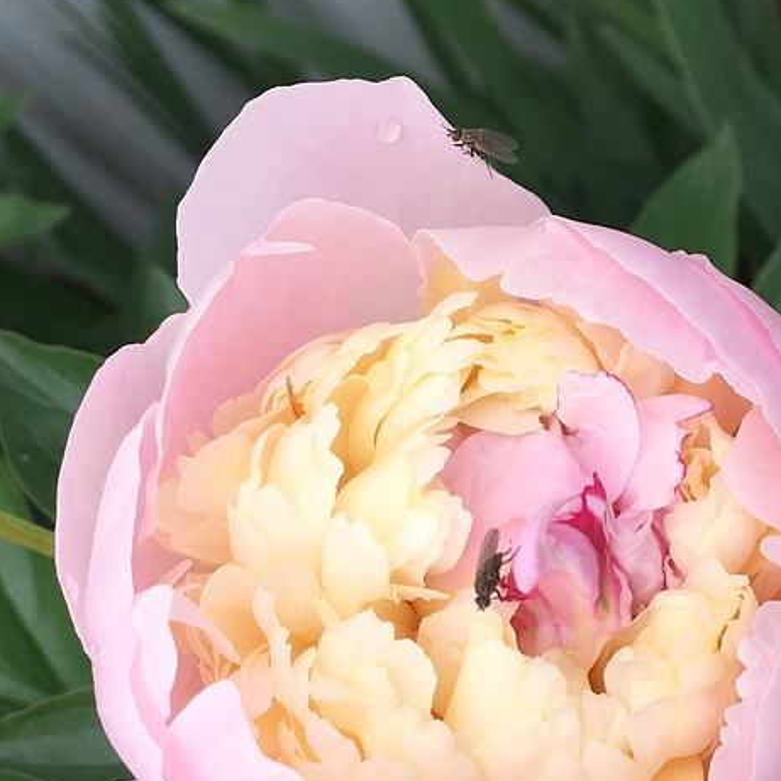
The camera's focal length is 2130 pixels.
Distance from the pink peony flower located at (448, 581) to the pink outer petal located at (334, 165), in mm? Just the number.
64
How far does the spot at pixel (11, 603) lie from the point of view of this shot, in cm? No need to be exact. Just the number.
43
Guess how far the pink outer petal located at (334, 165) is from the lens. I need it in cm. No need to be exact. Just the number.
31
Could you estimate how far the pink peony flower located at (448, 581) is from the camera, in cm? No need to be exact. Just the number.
30
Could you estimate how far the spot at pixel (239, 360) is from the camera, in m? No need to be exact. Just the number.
0.30
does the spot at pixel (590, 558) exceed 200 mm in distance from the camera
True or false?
true
